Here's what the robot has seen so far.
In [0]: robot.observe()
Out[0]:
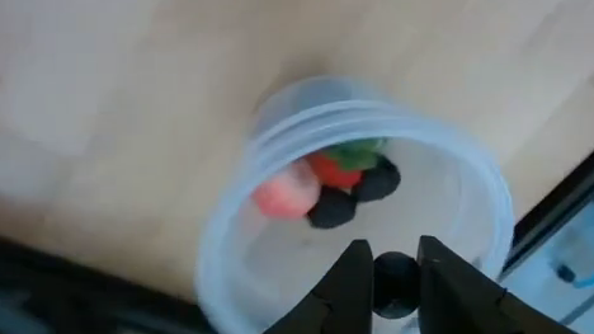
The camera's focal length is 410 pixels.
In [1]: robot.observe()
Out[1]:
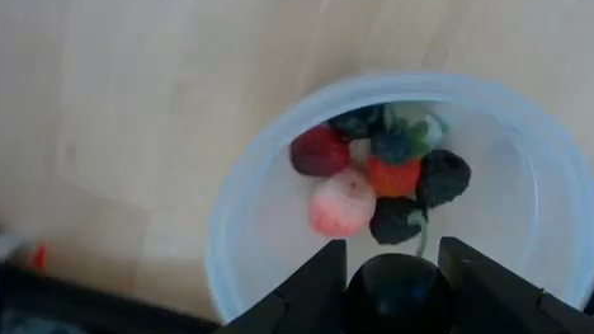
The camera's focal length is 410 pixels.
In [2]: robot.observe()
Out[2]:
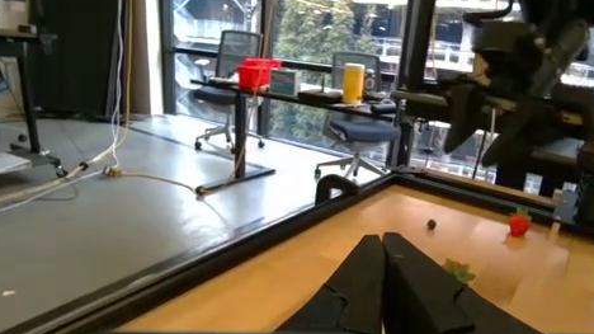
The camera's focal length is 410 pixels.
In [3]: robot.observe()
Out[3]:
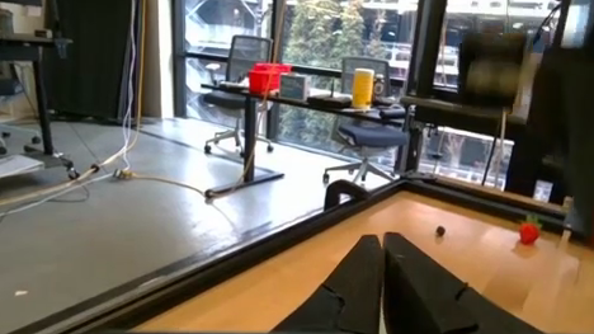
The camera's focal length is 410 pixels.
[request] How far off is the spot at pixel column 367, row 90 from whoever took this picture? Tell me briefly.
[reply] It's roughly 89.8in from the lens.
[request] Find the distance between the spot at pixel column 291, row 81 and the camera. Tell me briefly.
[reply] 96.6in or so.
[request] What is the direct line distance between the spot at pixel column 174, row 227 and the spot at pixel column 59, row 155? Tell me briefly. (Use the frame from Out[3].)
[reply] They're about 53.8in apart.
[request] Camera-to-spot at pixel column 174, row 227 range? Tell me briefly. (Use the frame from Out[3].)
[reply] 95.3in or so.
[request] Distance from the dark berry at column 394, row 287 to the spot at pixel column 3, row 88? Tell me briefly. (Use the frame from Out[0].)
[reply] Looks like 6.8in.
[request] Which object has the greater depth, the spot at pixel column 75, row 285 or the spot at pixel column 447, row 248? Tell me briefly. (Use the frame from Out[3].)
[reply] That's the spot at pixel column 75, row 285.
